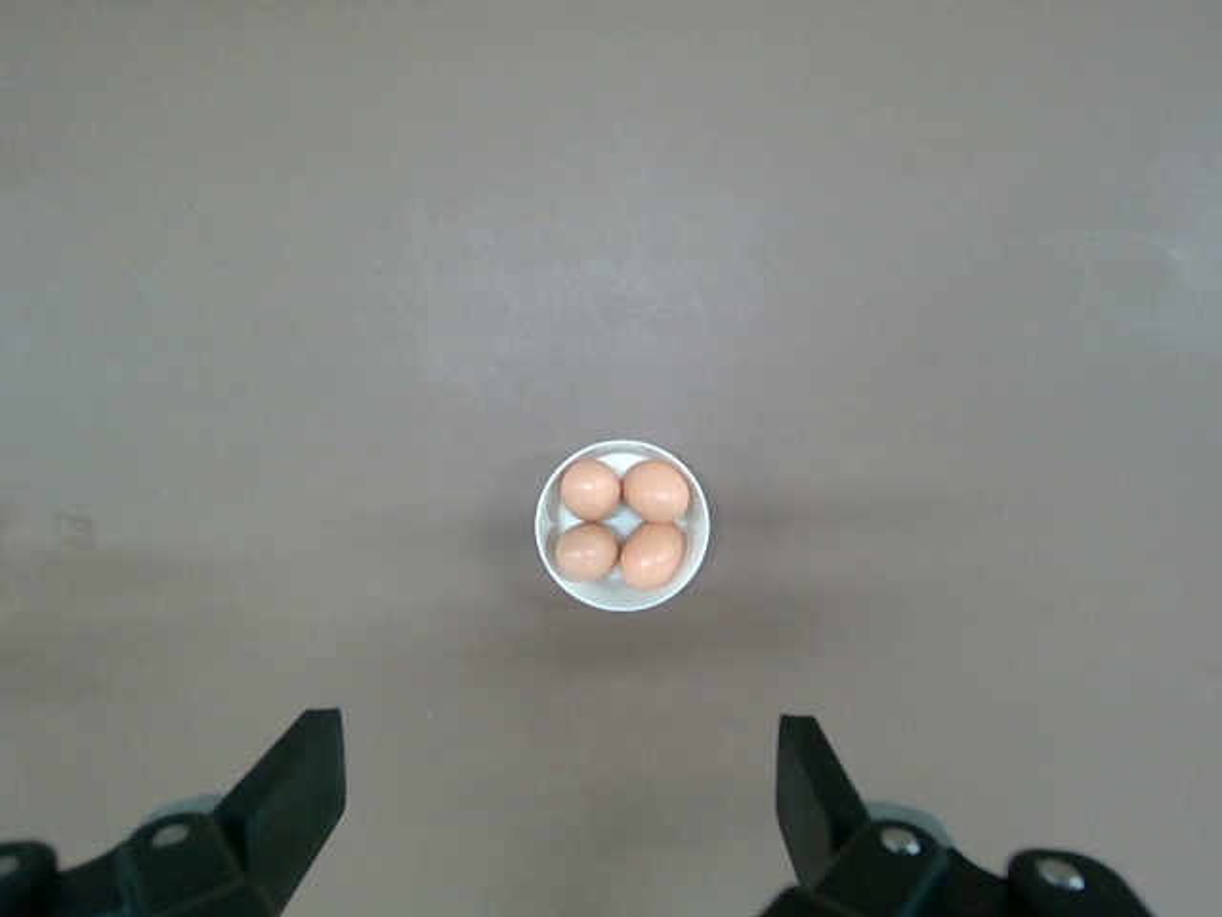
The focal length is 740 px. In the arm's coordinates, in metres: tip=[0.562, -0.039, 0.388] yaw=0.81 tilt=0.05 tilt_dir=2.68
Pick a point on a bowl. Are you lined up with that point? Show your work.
Bowl: at (608, 593)
Spot straight below the gripper: (602, 511)
Gap right in the image ≈ 0.004 m
Gap up in the image ≈ -0.059 m
Image right, in the arm's axes = (cos(yaw), sin(yaw)) = (cos(0.81), sin(0.81)) = (0.689, 0.724)
Image up, in the arm's axes = (-sin(yaw), cos(yaw)) = (-0.724, 0.689)
Move = gap right * image right + gap up * image up = 0.004 * (0.689, 0.724) + (-0.059) * (-0.724, 0.689) = (0.045, -0.038) m
New position = tip + move = (0.562, -0.039) + (0.045, -0.038) = (0.607, -0.077) m
Length of the move = sqrt(0.045^2 + (-0.038)^2) = 0.059 m
Lined up (within 0.02 m)? 0.059 >= 0.02, so no
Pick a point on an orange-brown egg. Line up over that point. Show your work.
Orange-brown egg: at (587, 549)
Spot straight below the gripper: (602, 511)
Gap right in the image ≈ -0.011 m
Gap up in the image ≈ -0.025 m
Image right, in the arm's axes = (cos(yaw), sin(yaw)) = (cos(0.81), sin(0.81)) = (0.689, 0.724)
Image up, in the arm's axes = (-sin(yaw), cos(yaw)) = (-0.724, 0.689)
Move = gap right * image right + gap up * image up = -0.011 * (0.689, 0.724) + (-0.025) * (-0.724, 0.689) = (0.011, -0.025) m
New position = tip + move = (0.562, -0.039) + (0.011, -0.025) = (0.573, -0.064) m
Length of the move = sqrt(0.011^2 + (-0.025)^2) = 0.027 m
Lined up to begin with (within 0.02 m)? 0.027 >= 0.02, so no
